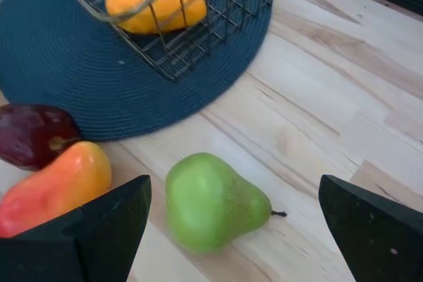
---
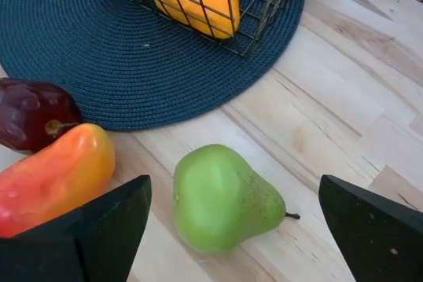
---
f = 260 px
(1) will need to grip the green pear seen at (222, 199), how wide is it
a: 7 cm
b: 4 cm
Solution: a
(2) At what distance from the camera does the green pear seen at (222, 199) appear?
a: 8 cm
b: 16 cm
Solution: b
